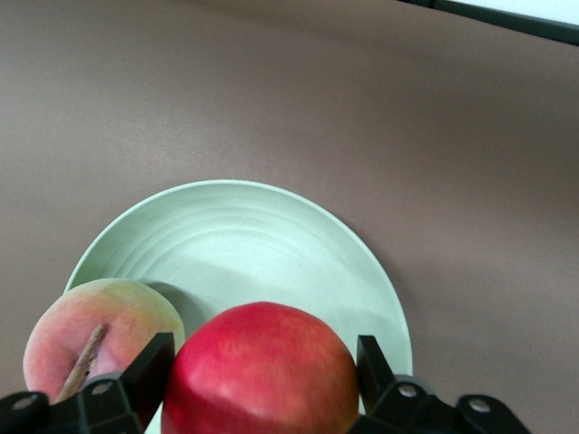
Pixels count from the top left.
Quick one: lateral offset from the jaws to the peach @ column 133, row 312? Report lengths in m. 0.076 m to the left
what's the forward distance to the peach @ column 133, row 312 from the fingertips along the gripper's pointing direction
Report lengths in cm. Approx. 2.9 cm
